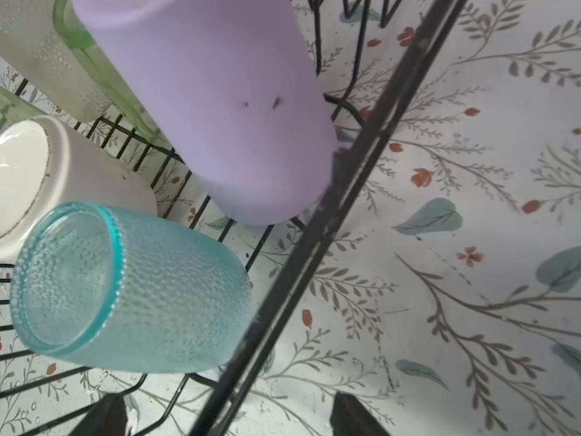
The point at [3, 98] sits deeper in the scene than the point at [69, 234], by 9.8 cm.
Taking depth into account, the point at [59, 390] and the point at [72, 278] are 18.5 cm apart.
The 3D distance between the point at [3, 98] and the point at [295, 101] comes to 23.8 cm.
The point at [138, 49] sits 8.6 cm from the camera.
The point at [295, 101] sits 12.9 cm from the camera.
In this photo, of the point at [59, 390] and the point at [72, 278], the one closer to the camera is the point at [72, 278].
